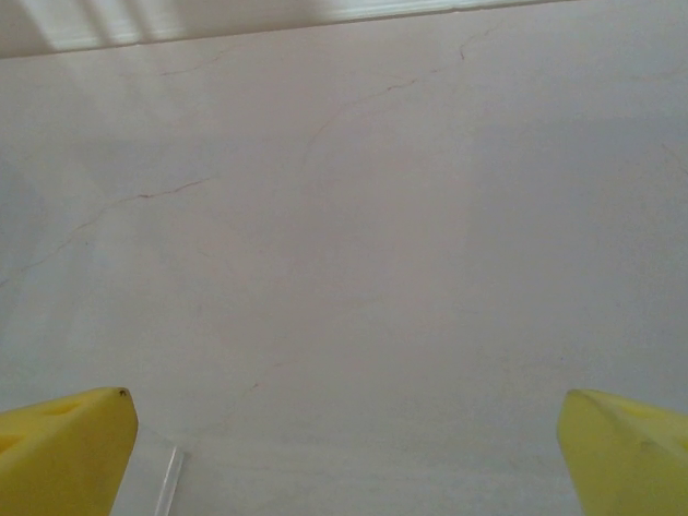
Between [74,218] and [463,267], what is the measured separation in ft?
0.81

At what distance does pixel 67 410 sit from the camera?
3.10 inches

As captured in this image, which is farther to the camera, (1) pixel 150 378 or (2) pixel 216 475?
(1) pixel 150 378

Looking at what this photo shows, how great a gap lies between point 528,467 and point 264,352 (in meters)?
0.11

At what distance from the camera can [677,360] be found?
0.537ft

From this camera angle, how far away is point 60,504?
7.2 cm

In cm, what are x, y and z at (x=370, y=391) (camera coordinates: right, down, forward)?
(1.1, 5.4, 17.5)

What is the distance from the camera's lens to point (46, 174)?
0.32 m

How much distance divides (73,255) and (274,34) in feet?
0.91

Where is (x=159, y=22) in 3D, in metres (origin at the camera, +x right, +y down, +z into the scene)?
(-0.187, -0.240, 0.431)

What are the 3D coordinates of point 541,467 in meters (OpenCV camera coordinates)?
(0.069, 0.073, 0.148)

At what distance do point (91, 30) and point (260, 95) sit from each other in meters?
0.26

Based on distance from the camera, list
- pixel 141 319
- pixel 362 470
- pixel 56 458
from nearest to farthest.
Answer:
pixel 56 458 → pixel 362 470 → pixel 141 319

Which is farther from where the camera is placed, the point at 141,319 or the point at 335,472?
the point at 141,319

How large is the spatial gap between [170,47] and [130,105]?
0.332 feet

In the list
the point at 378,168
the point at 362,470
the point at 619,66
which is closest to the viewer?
the point at 362,470

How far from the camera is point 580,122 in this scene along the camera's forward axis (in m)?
0.26

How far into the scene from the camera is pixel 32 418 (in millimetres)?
75

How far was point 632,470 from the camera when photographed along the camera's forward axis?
0.235 feet

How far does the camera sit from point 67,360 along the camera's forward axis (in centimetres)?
20.7

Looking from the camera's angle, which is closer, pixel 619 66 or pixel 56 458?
pixel 56 458

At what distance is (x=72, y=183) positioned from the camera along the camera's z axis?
0.30m

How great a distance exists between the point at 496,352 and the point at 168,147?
0.863ft
